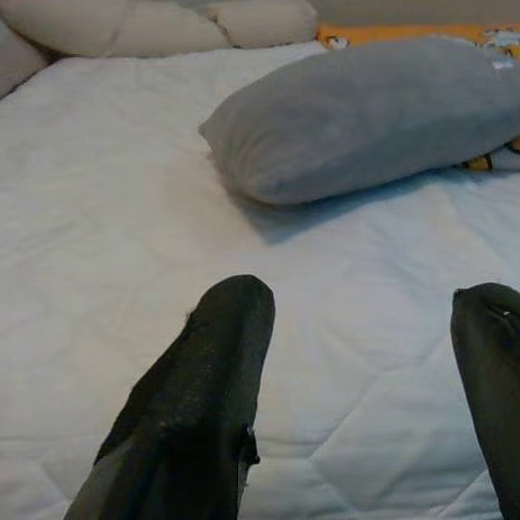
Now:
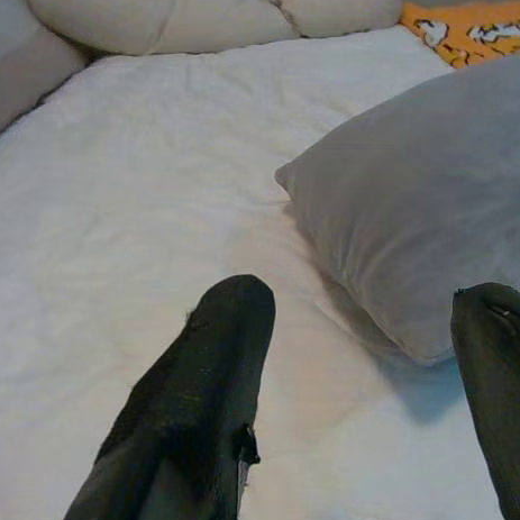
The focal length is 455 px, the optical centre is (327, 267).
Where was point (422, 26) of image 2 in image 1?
[330, 41]
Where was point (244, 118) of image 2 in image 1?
[181, 103]
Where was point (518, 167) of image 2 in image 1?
[317, 100]
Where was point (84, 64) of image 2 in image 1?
[47, 63]
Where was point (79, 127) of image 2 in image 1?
[47, 108]
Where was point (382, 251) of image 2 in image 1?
[245, 147]
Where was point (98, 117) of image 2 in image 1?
[63, 101]
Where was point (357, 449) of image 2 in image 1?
[232, 259]
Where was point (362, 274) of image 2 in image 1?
[236, 163]
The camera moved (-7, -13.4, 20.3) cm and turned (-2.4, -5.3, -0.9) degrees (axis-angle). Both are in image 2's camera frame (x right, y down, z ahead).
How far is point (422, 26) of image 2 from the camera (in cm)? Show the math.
In image 1: (330, 41)
Lens distortion: small
Without the rotation = (330, 41) rotated by (2.4, 5.3, 0.9) degrees = (377, 16)
Shift in x = 377 - 422 = -45 px
Pixels from centre = 377 - 327 = 50 px
Depth = (focal length × move right - pixels from centre × move ahead) / shift = (455 × (-7) - 50 × 20.3) / (-45) = (-3185 - 1015) / (-45) = -4200 / (-45) = 93.3 cm
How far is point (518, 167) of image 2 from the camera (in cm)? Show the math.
In image 1: (317, 100)
Lens distortion: small
Without the rotation = (317, 100) rotated by (2.4, 5.3, 0.9) degrees = (362, 78)
Shift in x = 362 - 518 = -156 px
Pixels from centre = 362 - 327 = 35 px
Depth = (focal length × move right - pixels from centre × move ahead) / shift = (455 × (-7) - 35 × 20.3) / (-156) = (-3185 - 710.5) / (-156) = -3895.5 / (-156) = 25.0 cm
